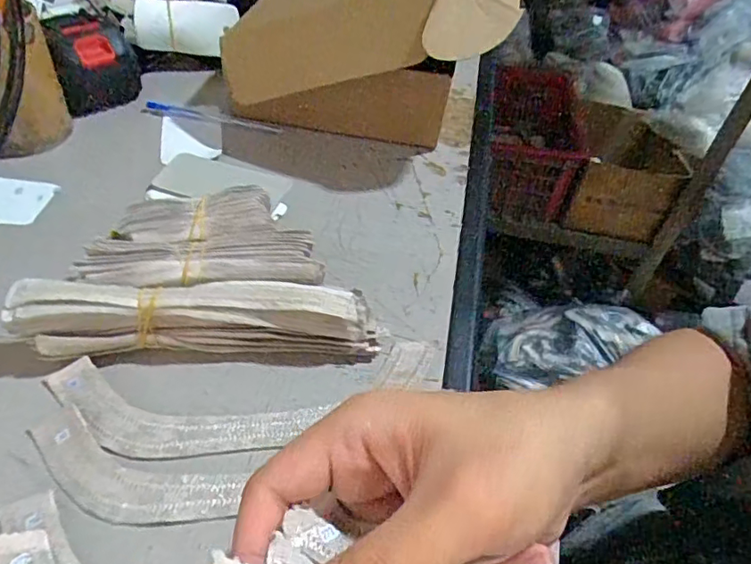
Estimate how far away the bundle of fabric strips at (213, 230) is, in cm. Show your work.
Endpoints: (71, 269), (323, 264)
Actual span ≈ 16.9 cm
Span in the image = √((323 − 71)² + (269 − 264)²) = 252 px
Focal length ≈ 540 px
Depth = focal length × actual span ÷ span in the image = 540 × 16.9 ÷ 252 = 36.2 cm
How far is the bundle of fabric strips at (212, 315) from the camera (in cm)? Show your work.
Endpoints: (2, 319), (373, 319)
Actual span ≈ 21.6 cm
Span in the image = 373 − 2 = 371 px
Depth = focal length × actual span ÷ span in the image = 540 × 21.6 ÷ 371 = 31.4 cm
